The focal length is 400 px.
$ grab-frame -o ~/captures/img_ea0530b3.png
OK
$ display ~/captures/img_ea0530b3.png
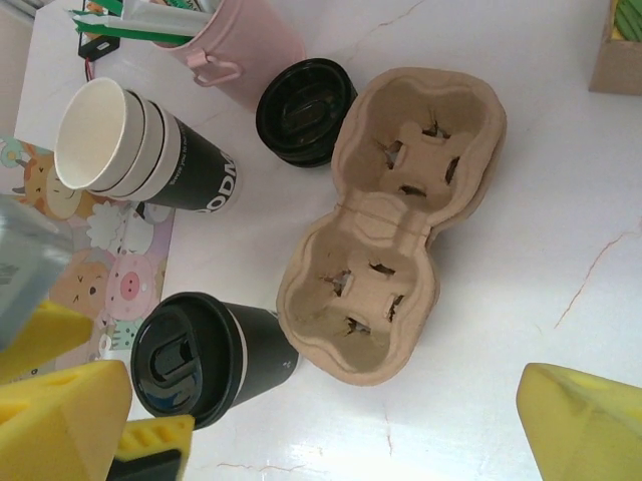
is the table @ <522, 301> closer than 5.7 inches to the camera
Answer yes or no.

No.

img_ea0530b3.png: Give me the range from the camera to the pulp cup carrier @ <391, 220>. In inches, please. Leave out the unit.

10.1

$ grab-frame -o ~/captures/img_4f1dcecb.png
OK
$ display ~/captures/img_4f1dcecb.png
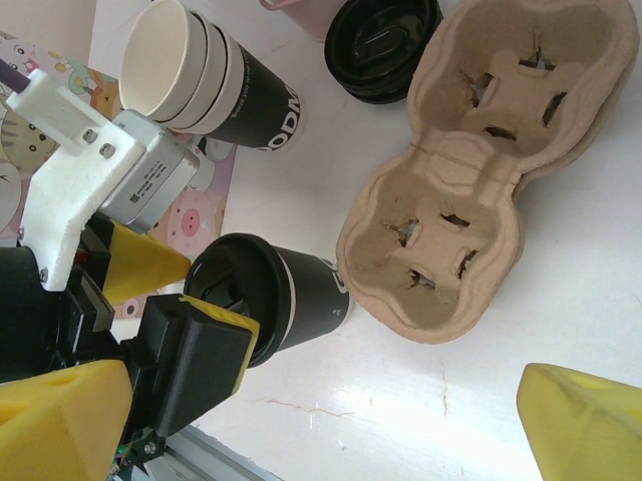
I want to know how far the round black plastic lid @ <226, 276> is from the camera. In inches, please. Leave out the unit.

9.5

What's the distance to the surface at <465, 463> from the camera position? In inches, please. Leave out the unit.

10.5

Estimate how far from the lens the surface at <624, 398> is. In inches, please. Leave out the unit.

2.9

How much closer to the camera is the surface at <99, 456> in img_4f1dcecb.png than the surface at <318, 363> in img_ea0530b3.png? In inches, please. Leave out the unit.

7.2

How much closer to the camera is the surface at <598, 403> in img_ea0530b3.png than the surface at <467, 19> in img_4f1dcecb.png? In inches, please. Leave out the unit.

6.6

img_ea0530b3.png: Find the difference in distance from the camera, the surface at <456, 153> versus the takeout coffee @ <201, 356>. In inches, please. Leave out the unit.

2.0

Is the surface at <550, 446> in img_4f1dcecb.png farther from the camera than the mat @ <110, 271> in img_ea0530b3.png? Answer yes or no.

No.

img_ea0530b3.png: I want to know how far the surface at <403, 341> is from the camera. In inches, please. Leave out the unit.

9.4

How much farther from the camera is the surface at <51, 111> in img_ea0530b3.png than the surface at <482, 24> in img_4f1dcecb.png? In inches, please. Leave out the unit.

14.7

